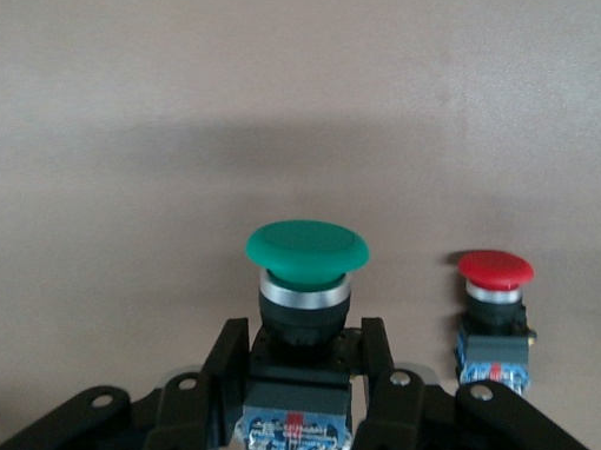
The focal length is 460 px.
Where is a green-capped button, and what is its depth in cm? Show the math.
Position in the image: (309, 253)
Edges: (248, 255), (368, 255)
Span in pixels = 368 - 248 = 120 px
True span: about 3.7 cm
Depth = focal length * true span / span in pixels = 460 * 3.7 / 120 = 14.2 cm
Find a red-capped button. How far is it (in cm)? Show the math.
Position in the image: (489, 269)
Edges: (460, 270), (533, 270)
Span in pixels = 533 - 460 = 73 px
True span: about 3.6 cm
Depth = focal length * true span / span in pixels = 460 * 3.6 / 73 = 22.7 cm
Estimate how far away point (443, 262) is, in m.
0.26
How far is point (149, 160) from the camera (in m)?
0.28
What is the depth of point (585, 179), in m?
0.25
